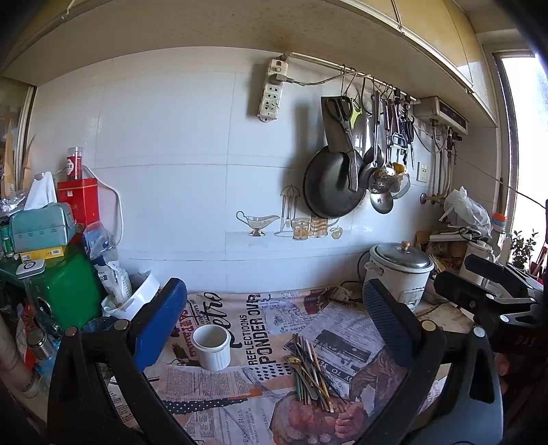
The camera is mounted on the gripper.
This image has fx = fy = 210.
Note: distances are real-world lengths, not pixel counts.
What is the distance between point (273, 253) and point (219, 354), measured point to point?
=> Around 37.2 cm
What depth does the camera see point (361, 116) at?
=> Around 64.1 cm
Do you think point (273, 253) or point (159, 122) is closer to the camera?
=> Point (159, 122)
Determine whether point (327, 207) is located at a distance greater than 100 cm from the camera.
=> Nope
